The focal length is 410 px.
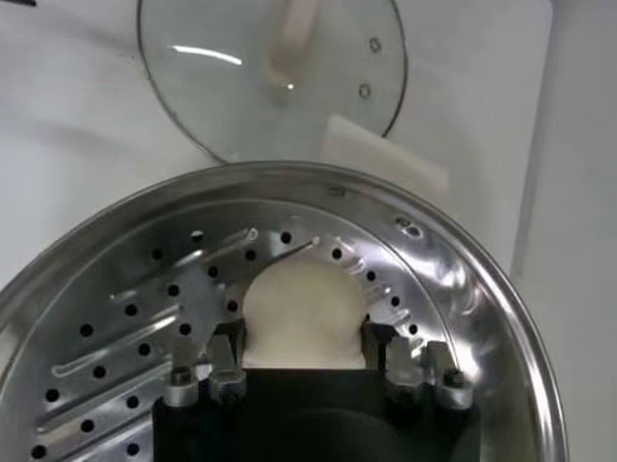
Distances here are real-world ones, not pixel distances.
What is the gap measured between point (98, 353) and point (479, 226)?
0.419m

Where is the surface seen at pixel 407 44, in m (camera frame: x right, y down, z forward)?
(0.111, -0.211, 0.473)

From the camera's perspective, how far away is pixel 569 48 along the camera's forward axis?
0.526m

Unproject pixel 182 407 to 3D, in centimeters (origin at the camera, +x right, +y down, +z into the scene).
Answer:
(-4.3, 6.0, 13.7)

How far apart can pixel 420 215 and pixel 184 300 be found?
13.8 cm

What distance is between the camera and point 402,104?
46.4 centimetres

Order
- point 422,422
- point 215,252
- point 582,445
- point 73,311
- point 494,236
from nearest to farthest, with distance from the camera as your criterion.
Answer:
point 422,422 < point 73,311 < point 215,252 < point 582,445 < point 494,236

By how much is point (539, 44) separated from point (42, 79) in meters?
0.572

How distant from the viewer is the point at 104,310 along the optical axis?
8.43 inches

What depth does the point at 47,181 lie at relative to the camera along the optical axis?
33.9 centimetres

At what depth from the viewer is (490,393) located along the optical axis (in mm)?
250

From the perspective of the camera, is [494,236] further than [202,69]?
Yes

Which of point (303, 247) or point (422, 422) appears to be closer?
point (422, 422)

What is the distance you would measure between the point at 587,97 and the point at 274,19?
360mm

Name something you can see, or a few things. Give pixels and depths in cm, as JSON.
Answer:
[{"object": "perforated tray floor", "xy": [130, 345], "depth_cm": 21.9}, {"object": "baozi", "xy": [303, 308], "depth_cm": 21.3}]

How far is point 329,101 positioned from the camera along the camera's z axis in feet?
1.414

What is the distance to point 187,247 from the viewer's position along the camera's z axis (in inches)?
9.13

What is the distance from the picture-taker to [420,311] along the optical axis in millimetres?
272
